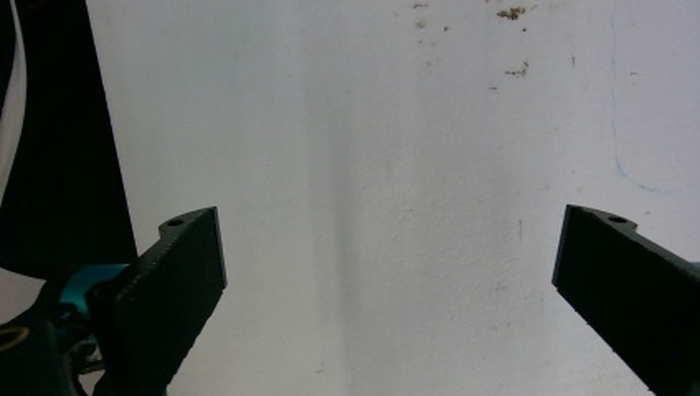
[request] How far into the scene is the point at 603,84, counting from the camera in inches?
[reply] 8.5 inches
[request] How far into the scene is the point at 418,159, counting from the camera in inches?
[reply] 8.6 inches
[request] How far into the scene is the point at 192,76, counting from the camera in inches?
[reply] 8.1 inches
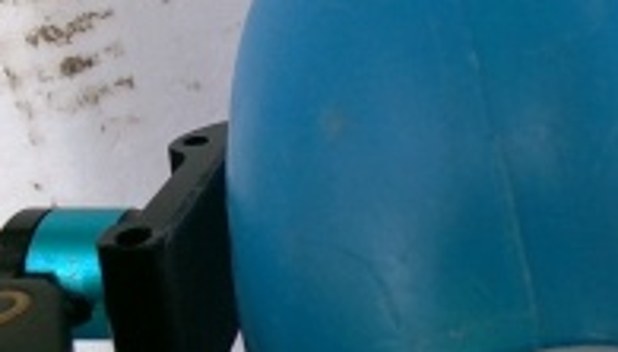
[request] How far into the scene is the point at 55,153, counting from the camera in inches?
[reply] 9.4 inches
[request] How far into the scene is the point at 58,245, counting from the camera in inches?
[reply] 3.6 inches
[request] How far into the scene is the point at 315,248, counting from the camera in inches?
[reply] 2.7 inches
